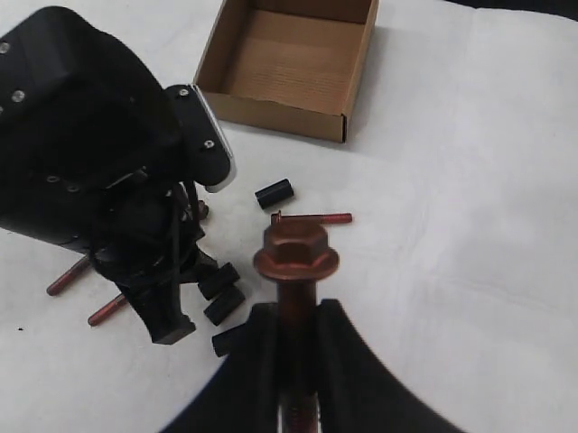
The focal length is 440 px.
Input: what is distance of the cardboard box at column 281, row 112 to the camera
Output: 41.5 centimeters.
Input: Please tell me the depth of the surface at column 554, row 300 as seen from the camera.
Output: 37.5 centimeters.
Input: In three-dimensional space, how far apart are the surface at column 480, row 178 and the surface at column 168, row 325?
Output: 30.5 centimeters.
Input: What is the distance between the camera and the surface at column 480, row 178?
Output: 41.9 centimeters.
Input: Looking at this photo, is the surface at column 189, row 367 farther from the camera than the surface at column 87, row 192? (Y/N)
Output: Y.
Input: Which is closer: the surface at column 168, row 325, the surface at column 564, row 184?
Output: The surface at column 168, row 325.
Input: What is the distance between the cardboard box at column 281, row 112 and the surface at column 189, row 367, measured point to point?
Output: 24.0 centimeters.
Input: What's the distance from my viewpoint to the surface at column 431, row 302?
Output: 38.2 centimeters.
